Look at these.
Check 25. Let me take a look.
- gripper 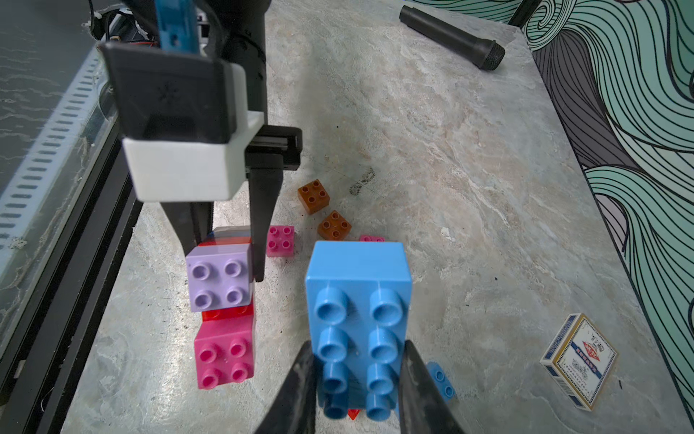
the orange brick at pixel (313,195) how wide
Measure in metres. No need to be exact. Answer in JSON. {"value_m": 0.03}
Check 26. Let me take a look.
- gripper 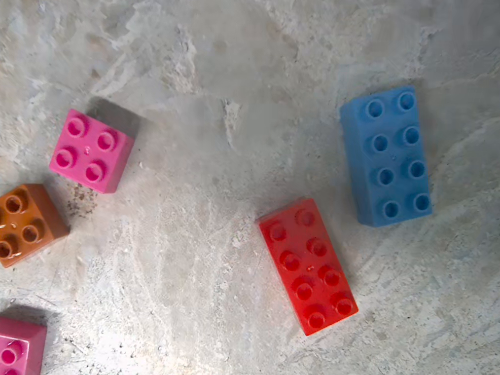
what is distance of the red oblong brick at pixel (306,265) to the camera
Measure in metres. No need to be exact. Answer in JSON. {"value_m": 0.18}
